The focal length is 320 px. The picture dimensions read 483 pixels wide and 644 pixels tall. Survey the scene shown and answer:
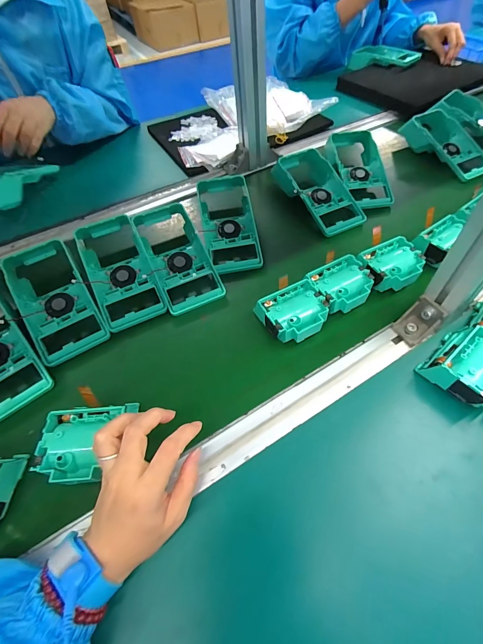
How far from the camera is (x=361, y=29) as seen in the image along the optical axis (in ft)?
2.963

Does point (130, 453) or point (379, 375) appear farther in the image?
point (379, 375)

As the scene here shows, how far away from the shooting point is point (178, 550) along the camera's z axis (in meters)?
0.289

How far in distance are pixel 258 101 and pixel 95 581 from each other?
0.645 m

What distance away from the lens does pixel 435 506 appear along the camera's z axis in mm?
281

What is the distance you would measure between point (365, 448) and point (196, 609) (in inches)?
7.88

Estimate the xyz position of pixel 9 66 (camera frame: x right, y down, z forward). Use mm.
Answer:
(-417, -462, 595)

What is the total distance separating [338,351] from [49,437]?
0.319 metres

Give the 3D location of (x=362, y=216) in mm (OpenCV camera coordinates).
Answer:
(201, -173, 505)

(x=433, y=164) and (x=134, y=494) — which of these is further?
(x=433, y=164)

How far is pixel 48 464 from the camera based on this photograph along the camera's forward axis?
0.308 meters

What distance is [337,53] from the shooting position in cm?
86.9

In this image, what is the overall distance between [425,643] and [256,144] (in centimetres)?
68.3

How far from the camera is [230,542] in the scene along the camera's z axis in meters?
0.296

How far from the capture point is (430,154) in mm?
609

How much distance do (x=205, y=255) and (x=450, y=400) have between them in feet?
1.178

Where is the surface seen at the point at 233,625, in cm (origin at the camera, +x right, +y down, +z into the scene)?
(-0.6, 25.1, 27.1)

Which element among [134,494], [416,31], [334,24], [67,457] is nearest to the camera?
[134,494]

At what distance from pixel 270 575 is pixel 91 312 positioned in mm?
357

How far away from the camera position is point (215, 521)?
11.84 inches

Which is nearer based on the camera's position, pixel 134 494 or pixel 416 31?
pixel 134 494

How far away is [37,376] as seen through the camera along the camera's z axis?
0.401 m

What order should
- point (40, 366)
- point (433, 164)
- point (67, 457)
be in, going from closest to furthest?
point (67, 457)
point (40, 366)
point (433, 164)
